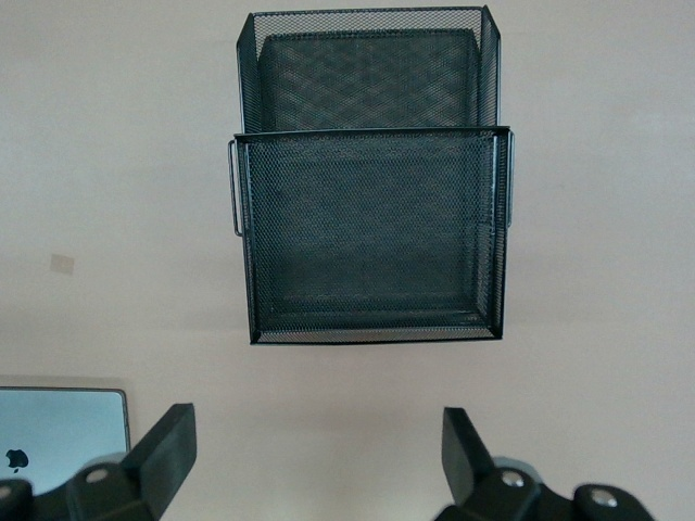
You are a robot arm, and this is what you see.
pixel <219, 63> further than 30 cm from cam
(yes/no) yes
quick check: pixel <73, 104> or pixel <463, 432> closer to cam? pixel <463, 432>
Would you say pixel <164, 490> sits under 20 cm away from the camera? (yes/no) yes
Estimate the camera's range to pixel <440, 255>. about 54 cm
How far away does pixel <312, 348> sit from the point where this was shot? about 57 cm
